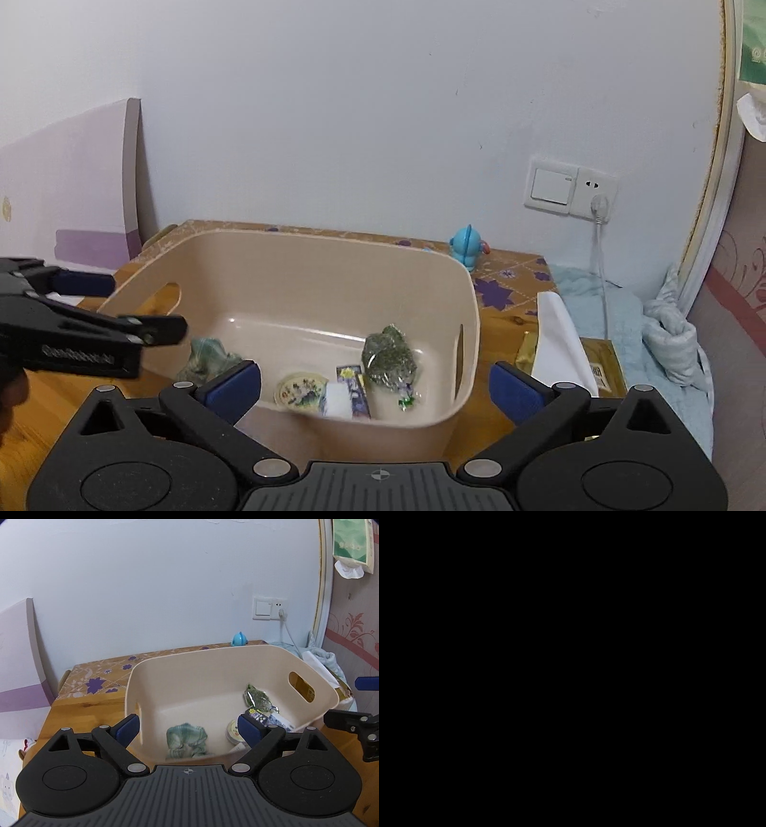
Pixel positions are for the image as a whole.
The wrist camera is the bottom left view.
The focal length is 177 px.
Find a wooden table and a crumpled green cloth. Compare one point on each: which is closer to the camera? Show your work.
Wooden table: pixel (78, 711), depth ≈ 35.5 cm
Crumpled green cloth: pixel (187, 741), depth ≈ 25.3 cm
Compare the depths: 25.3 < 35.5
Closer: crumpled green cloth
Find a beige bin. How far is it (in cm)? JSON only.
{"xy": [308, 670], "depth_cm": 26.4}
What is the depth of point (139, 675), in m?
0.288
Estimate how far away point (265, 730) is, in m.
0.102
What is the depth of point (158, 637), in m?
0.584
